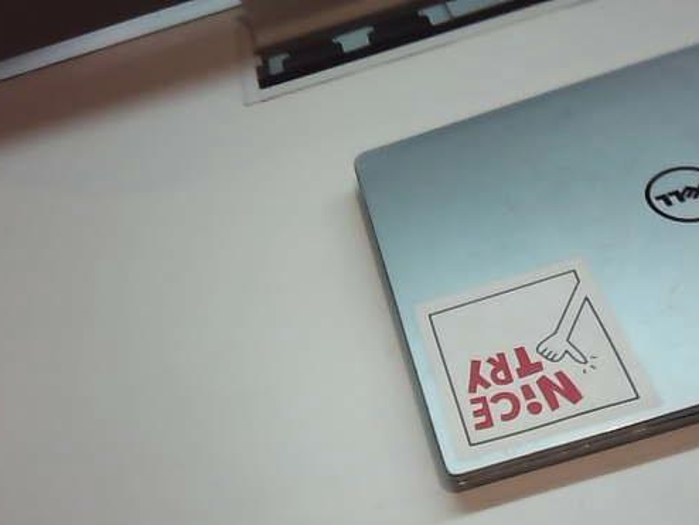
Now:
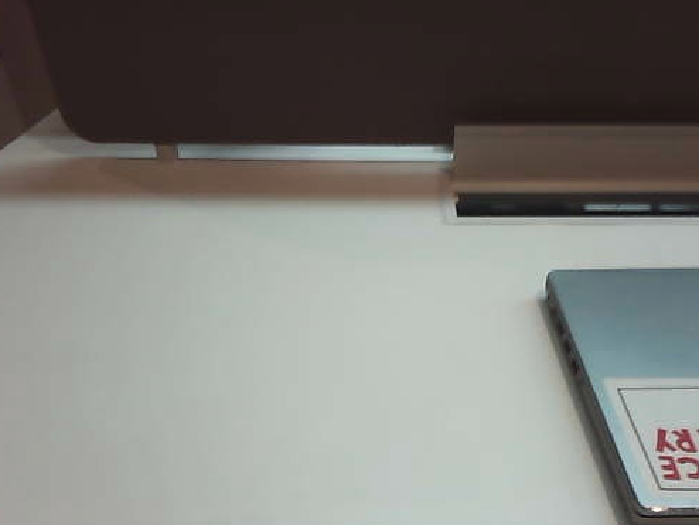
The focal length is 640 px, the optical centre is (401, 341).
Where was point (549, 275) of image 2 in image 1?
[356, 162]
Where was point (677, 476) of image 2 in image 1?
[489, 422]
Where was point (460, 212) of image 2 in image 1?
[262, 81]
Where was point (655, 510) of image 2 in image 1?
[464, 474]
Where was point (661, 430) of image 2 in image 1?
[475, 362]
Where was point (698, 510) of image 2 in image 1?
[508, 462]
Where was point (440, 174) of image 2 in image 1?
[237, 27]
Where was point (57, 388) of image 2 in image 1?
out of view
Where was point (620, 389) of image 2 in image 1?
[431, 316]
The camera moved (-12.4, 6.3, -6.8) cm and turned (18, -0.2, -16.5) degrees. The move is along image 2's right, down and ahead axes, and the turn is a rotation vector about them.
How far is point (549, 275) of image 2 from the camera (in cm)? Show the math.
Same point in image 1: (356, 162)
Lens distortion: small
Corrected for the turn = (356, 162) rotated by (-18, 0.2, 16.5) degrees = (382, 360)
Shift in x = 382 - 549 = -167 px
Pixels from centre = 382 - 401 = -19 px
Depth = (focal length × move right - pixels from centre × move ahead) / shift = (640 × (-12.4) - (-19) × (-6.8)) / (-167) = (-7936 - 129.2) / (-167) = -8065.2 / (-167) = 48.3 cm
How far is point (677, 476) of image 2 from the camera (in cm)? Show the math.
Same point in image 1: (489, 422)
Lens distortion: small
Corrected for the turn = (489, 422) rotated by (-18, 0.2, 16.5) degrees = (440, 665)
Shift in x = 440 - 677 = -237 px
Pixels from centre = 440 - 401 = 39 px
Depth = (focal length × move right - pixels from centre × move ahead) / shift = (640 × (-12.4) - 39 × (-6.8)) / (-237) = (-7936 - (-265.2)) / (-237) = -7670.8 / (-237) = 32.4 cm
